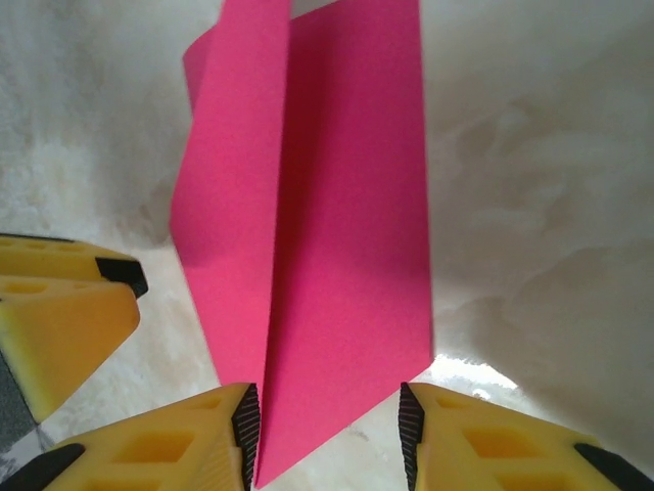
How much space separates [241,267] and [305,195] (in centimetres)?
4.7

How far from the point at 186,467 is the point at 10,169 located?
414 mm

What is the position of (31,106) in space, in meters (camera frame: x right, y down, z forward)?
(-0.209, -0.101, 0.281)

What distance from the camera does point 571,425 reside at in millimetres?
90

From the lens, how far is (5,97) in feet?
1.038

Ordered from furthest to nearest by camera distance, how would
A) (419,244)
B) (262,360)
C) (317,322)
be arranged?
(262,360), (317,322), (419,244)

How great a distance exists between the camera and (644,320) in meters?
0.077

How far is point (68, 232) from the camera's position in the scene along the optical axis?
0.953 feet

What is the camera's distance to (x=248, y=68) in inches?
5.10

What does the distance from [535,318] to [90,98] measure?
235 mm

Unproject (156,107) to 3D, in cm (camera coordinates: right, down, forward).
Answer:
(-7.4, -6.1, 17.3)

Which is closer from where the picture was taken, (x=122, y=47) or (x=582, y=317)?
(x=582, y=317)

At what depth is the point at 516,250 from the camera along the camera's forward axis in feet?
0.292

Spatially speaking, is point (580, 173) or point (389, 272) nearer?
point (580, 173)

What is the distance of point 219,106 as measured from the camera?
0.144m

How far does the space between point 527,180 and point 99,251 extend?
0.506ft

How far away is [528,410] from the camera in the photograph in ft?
0.314
